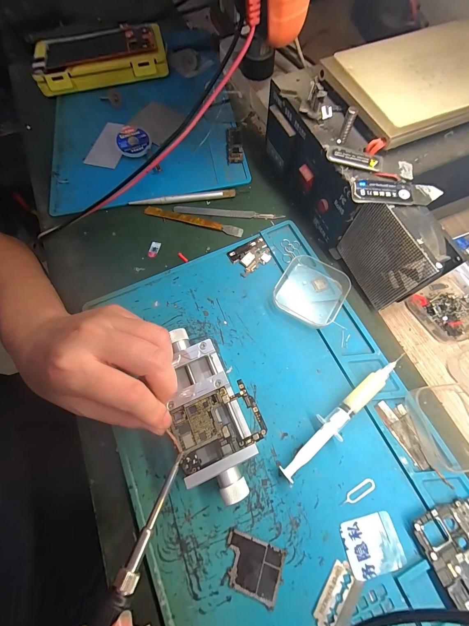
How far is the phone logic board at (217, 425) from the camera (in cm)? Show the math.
Edge pixels: (180, 464), (266, 430)
True size across the view: about 7.1 cm
Size in the image = sqrt((266 - 180)^2 + (464 - 430)^2) = 92 px
Focal length: about 260 px
Distance = focal length * true size / size in the image = 260 * 7.1 / 92 = 20.1 cm
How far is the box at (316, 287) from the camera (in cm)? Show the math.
Edge pixels: (280, 276), (341, 307)
True size across the view: about 6.8 cm
Size in the image = sqrt((341 - 280)^2 + (307 - 276)^2) = 68 px
Distance = focal length * true size / size in the image = 260 * 6.8 / 68 = 26.0 cm
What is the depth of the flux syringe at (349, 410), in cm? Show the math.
Edge pixels: (403, 353), (290, 483)
True size across the view: about 14.6 cm
Size in the image = sqrt((403 - 290)^2 + (483 - 353)^2) = 172 px
Distance = focal length * true size / size in the image = 260 * 14.6 / 172 = 22.1 cm
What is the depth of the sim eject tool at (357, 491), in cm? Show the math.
Edge pixels: (343, 503), (374, 481)
True size across the view: about 3.0 cm
Size in the image = sqrt((374 - 343)^2 + (503 - 481)^2) = 38 px
Distance = focal length * true size / size in the image = 260 * 3.0 / 38 = 20.5 cm
